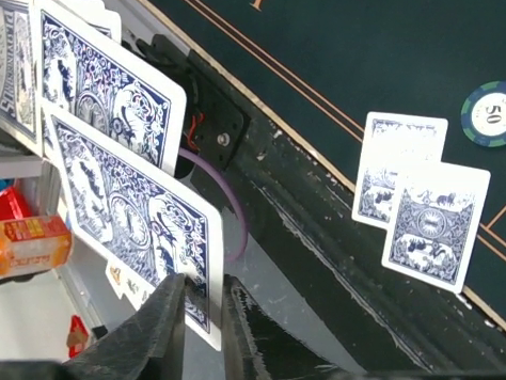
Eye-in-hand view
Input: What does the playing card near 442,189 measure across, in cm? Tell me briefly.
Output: Somewhere near 5.9 cm.
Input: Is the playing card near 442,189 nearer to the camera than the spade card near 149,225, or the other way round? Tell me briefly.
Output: The spade card.
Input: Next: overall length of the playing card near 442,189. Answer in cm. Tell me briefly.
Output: 8.7 cm.
